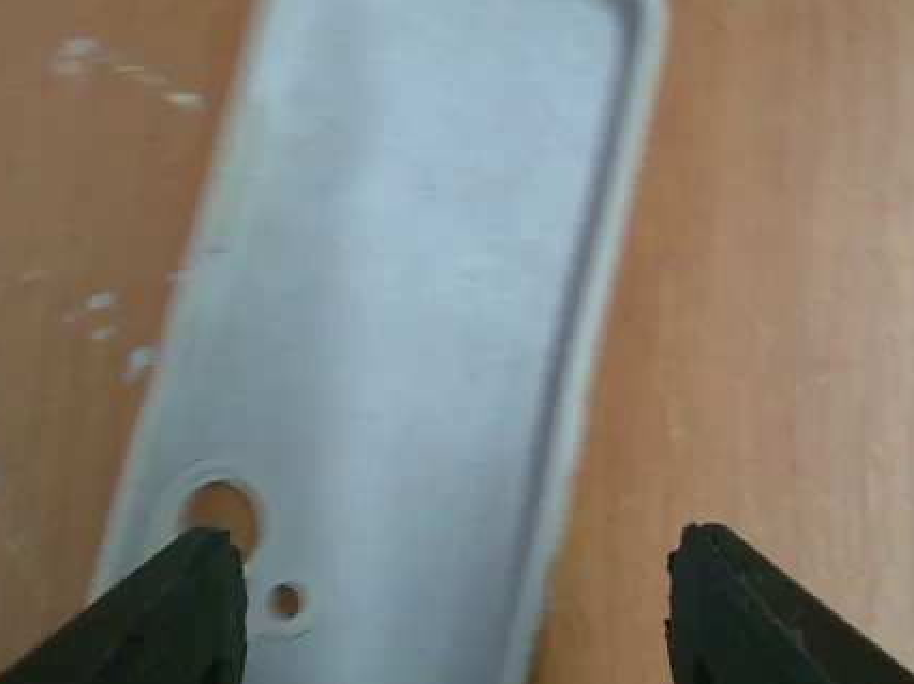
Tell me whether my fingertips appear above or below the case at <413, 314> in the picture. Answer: below
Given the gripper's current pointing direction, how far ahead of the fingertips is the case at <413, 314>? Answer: 6.9 centimetres
